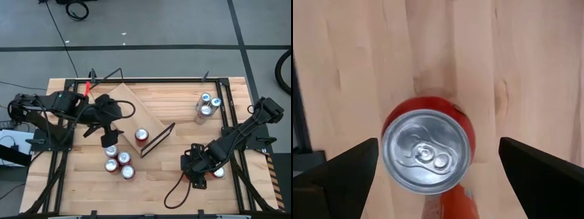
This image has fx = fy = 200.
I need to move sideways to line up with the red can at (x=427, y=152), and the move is 0.8 centimetres to the left.
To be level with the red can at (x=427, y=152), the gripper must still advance 0.5 centimetres.
